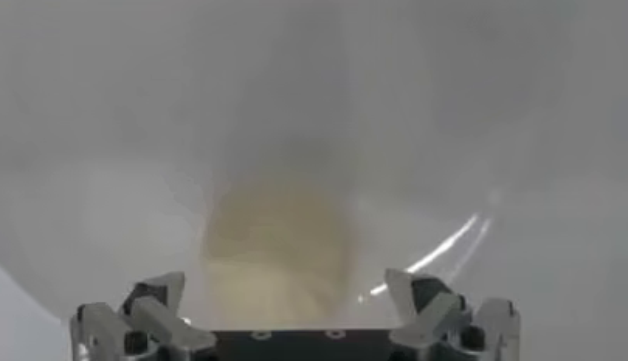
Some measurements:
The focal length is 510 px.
In camera coordinates, the spot at pixel (242, 340) has a depth of 6.3 inches.
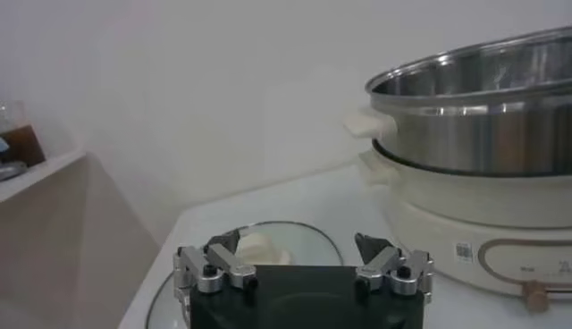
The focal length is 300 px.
In camera coordinates, the spot at pixel (200, 30) has a depth of 23.0 inches.
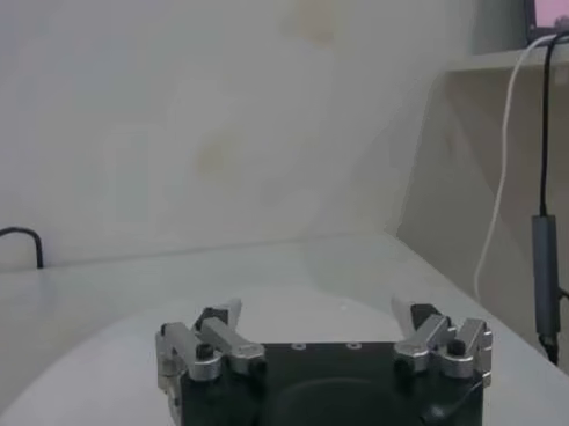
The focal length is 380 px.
In camera coordinates, the spot at pixel (249, 308) has a depth of 15.8 inches.
